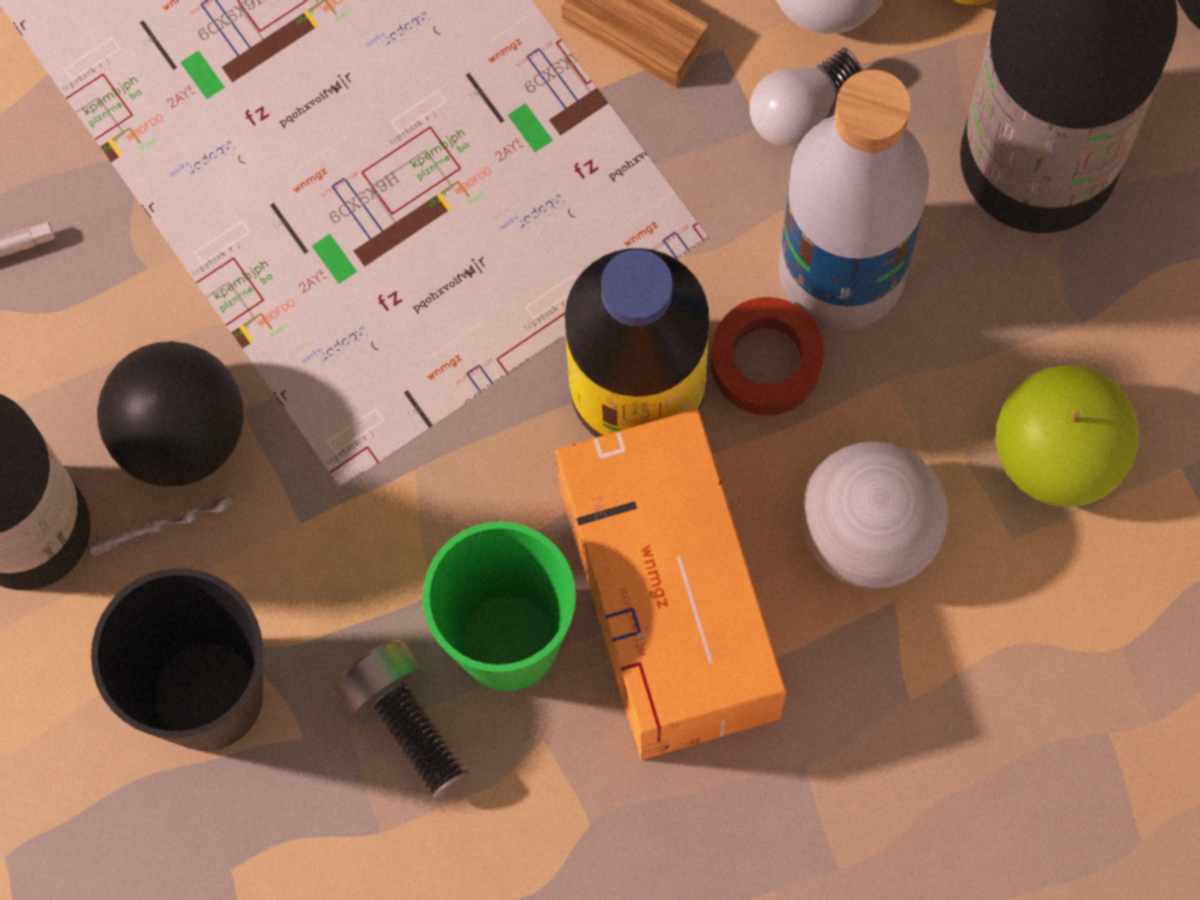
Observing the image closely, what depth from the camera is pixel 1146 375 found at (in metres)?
1.643

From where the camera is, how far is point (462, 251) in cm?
166.1

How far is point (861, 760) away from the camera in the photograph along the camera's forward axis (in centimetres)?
160.1

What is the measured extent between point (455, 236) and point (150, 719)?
274mm

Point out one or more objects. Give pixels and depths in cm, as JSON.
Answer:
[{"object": "bulb", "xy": [799, 98], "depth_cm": 163.9}, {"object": "bottle", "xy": [635, 340], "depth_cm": 150.3}]

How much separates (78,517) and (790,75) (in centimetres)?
38.8

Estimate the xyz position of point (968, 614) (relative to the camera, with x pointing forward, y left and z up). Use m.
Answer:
(1.617, -0.169, -0.076)

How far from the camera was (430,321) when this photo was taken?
1653 millimetres

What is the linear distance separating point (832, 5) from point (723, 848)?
394mm

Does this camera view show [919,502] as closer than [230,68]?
Yes

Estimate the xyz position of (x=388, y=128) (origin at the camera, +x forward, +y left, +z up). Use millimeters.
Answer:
(1676, 101, 153)

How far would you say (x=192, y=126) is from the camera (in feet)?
5.504

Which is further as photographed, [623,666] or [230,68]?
[230,68]

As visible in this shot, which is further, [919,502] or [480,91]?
[480,91]

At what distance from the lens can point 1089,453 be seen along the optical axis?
62.05 inches

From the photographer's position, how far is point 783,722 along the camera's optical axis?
5.268ft

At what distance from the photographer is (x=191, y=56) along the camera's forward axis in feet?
5.532

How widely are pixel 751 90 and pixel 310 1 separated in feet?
0.710
